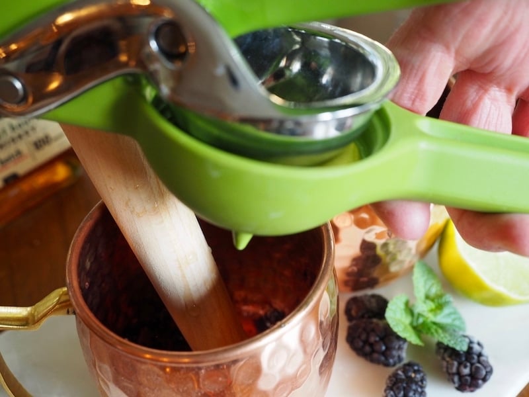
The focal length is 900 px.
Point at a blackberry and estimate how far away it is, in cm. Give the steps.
Location: (376, 341)
Edge pixels: (348, 326), (403, 356)
Span in the image = sqrt((403 - 348)**2 + (356 - 326)**2) = 63 px
Real span ~ 2.7 cm
Depth = focal length * real span / span in the image = 900 * 2.7 / 63 = 38.6 cm
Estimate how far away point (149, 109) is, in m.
0.25
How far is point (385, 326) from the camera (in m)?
0.39
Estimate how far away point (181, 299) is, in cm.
32.2
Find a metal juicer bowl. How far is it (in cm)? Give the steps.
Location: (303, 94)
Edge pixels: (200, 137), (392, 56)
Span in the image = sqrt((392 - 200)**2 + (137 - 56)**2) = 208 px
Real span ~ 6.2 cm
Depth = focal length * real span / span in the image = 900 * 6.2 / 208 = 26.8 cm
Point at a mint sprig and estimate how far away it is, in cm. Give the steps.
Location: (427, 312)
Edge pixels: (412, 277), (461, 350)
Span in the image = sqrt((461 - 412)**2 + (350 - 277)**2) = 88 px
Real span ~ 3.8 cm
Depth = focal length * real span / span in the image = 900 * 3.8 / 88 = 38.9 cm
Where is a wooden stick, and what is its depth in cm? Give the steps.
Location: (160, 236)
Edge pixels: (79, 127), (229, 343)
Span in the image = sqrt((229 - 79)**2 + (343 - 127)**2) = 263 px
Real span ~ 8.8 cm
Depth = focal length * real span / span in the image = 900 * 8.8 / 263 = 30.1 cm
